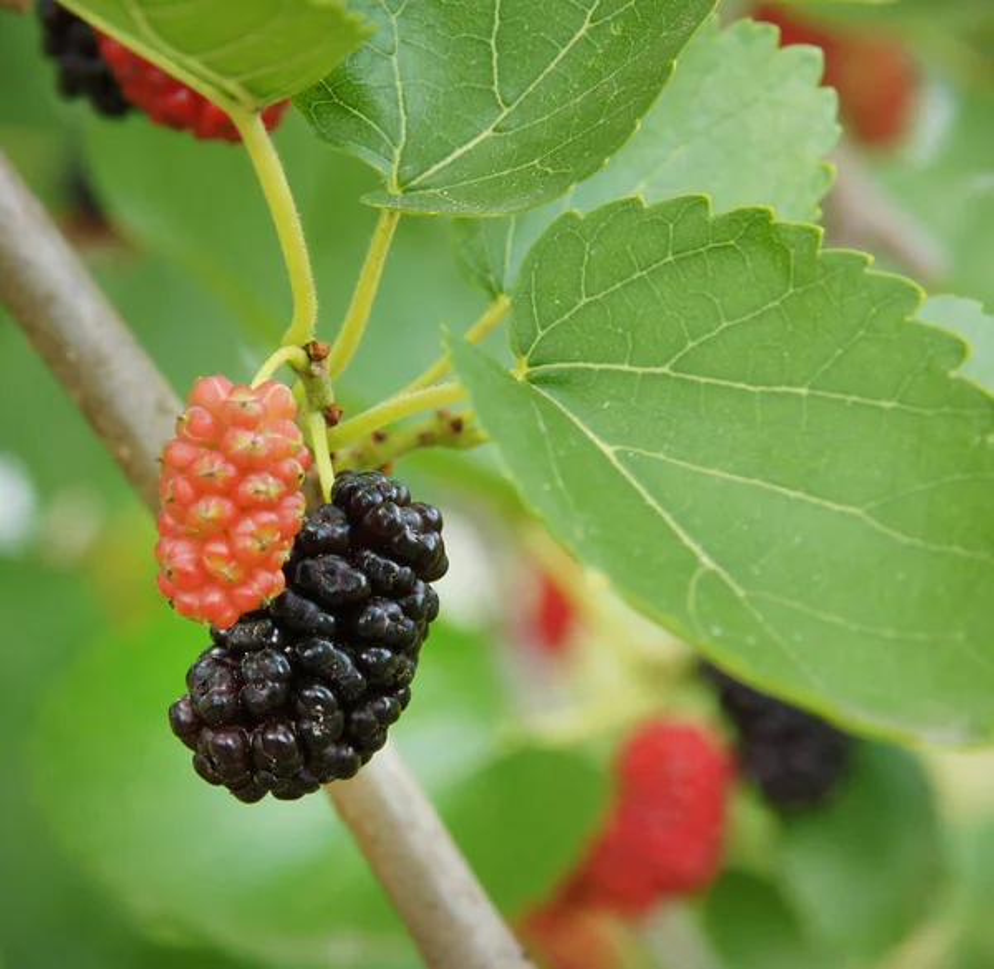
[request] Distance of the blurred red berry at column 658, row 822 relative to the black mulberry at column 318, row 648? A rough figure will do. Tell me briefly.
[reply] Straight line: 10 cm.
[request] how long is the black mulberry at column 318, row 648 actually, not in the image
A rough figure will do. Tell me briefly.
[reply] Probably 2 cm.
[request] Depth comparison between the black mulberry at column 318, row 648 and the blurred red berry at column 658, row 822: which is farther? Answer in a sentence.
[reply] That would be the blurred red berry.
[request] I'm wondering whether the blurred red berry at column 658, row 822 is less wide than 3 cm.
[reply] yes
